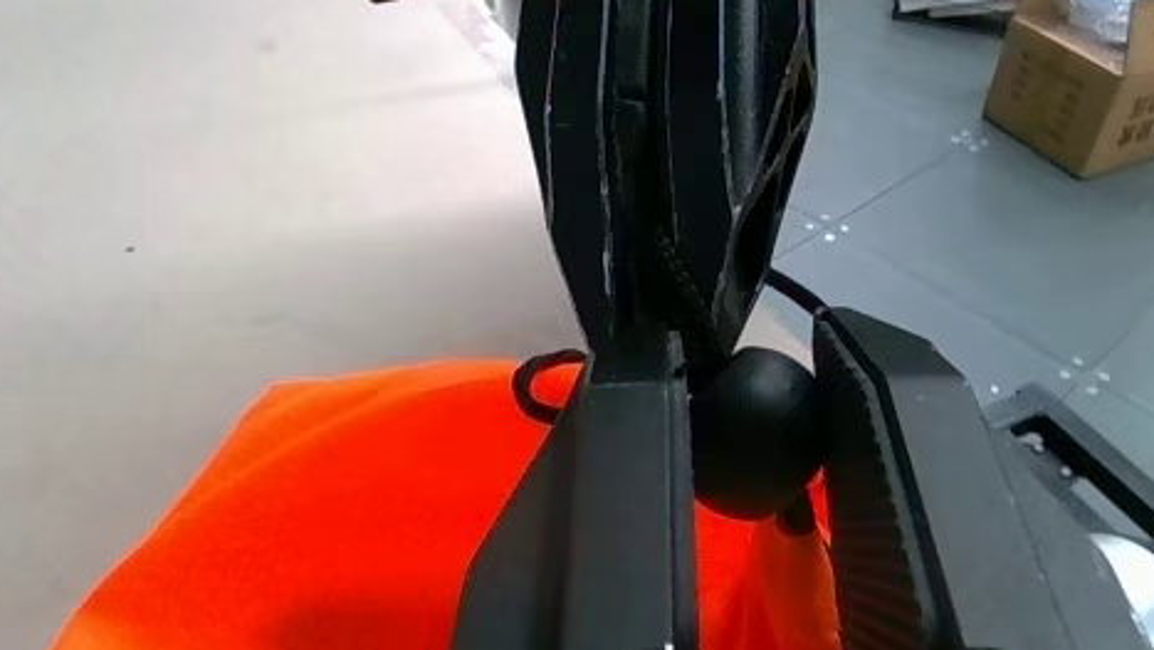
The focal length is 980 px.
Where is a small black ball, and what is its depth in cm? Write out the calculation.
Position in the image: (752, 418)
Opposite edges: (758, 349), (758, 517)
Apparent size = 517 − 349 = 168 px
Real size ≈ 1.7 cm
Distance = focal length × real size / apparent size = 980 × 1.7 / 168 = 9.9 cm
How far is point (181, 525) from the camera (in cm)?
21.0
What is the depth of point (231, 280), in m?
0.306
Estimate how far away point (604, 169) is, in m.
0.107
